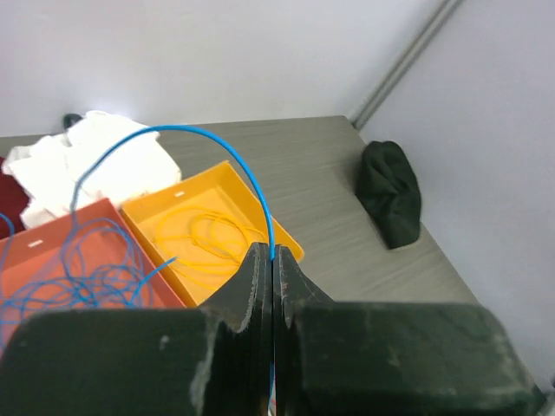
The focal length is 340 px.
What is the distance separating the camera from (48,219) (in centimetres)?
42.3

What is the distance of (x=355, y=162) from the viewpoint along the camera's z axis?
2.607 ft

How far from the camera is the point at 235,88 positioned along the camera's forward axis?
0.631 m

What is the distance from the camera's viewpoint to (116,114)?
1.818 ft

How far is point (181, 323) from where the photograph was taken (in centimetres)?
3.3

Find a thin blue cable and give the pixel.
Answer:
(202, 131)

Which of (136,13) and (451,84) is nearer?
(136,13)

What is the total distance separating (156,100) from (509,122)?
0.647 meters

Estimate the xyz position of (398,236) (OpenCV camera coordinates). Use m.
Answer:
(0.234, 0.051, 0.663)

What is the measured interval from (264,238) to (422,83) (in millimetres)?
517

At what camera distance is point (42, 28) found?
0.402 meters

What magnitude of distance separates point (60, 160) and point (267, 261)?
444mm

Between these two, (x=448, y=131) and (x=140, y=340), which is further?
(x=448, y=131)

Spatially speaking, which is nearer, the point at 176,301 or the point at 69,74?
the point at 176,301

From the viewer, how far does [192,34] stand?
496 millimetres

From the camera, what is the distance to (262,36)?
1.829 feet

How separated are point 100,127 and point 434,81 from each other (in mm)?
666

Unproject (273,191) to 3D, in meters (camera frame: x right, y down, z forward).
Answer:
(-0.009, -0.035, 0.642)
